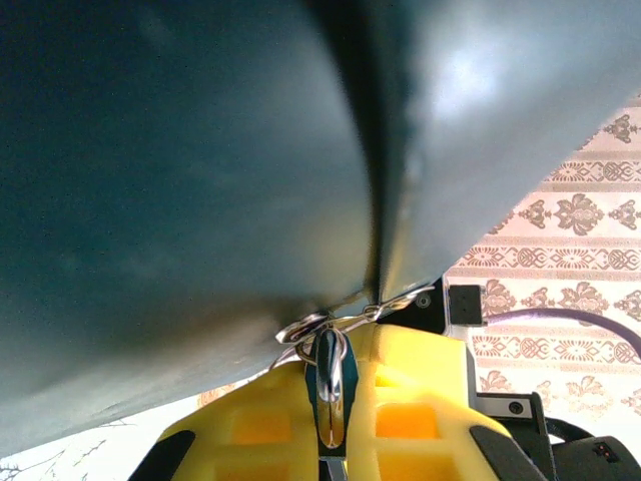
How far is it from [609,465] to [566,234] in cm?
50.3

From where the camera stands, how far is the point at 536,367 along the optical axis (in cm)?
59.7

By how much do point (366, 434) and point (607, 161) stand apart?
739mm

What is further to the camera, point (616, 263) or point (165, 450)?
point (616, 263)

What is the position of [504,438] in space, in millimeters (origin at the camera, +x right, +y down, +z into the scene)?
(28, 31, 61)

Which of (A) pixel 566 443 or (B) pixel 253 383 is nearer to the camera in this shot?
(B) pixel 253 383

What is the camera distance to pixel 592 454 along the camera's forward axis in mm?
202

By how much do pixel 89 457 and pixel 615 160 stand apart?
0.765m

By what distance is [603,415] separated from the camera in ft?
1.891

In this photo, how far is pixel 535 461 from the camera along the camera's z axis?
0.504 feet

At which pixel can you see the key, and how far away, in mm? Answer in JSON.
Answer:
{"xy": [330, 396], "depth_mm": 72}

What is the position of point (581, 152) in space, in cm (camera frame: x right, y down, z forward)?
(42.2, -14.5, 63.3)

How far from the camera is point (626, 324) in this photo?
0.589 meters

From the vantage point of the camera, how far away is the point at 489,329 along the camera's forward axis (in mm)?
614

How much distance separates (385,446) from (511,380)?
63.6 cm

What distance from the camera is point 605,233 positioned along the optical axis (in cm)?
61.0

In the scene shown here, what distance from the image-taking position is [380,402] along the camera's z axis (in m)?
0.072

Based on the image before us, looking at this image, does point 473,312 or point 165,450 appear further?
point 473,312
